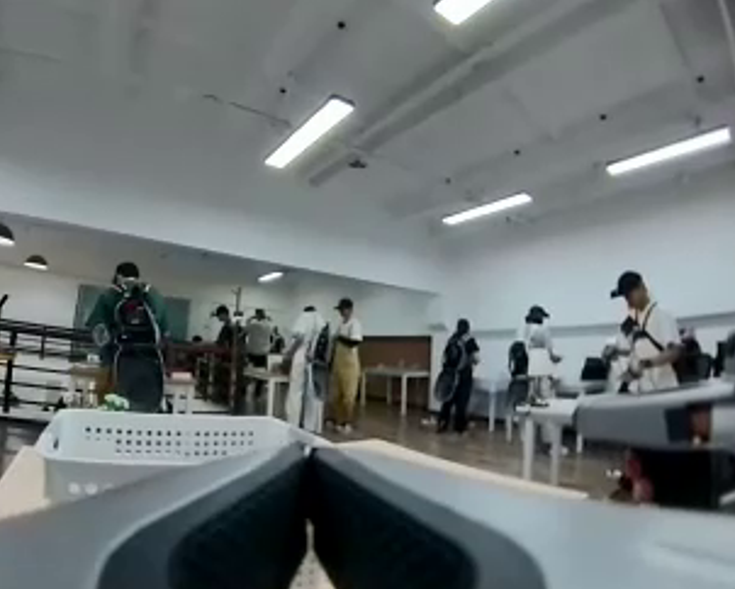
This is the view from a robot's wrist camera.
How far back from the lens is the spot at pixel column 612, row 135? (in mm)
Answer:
Maybe 3468 mm.
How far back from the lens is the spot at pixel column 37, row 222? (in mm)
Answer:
Maybe 2789 mm.
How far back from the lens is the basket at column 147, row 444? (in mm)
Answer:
Maybe 506 mm.
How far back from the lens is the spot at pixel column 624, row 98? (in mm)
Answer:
Maybe 2947 mm.
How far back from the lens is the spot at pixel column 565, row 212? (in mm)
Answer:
Maybe 4866 mm.
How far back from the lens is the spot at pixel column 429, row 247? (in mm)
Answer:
Maybe 5946 mm.
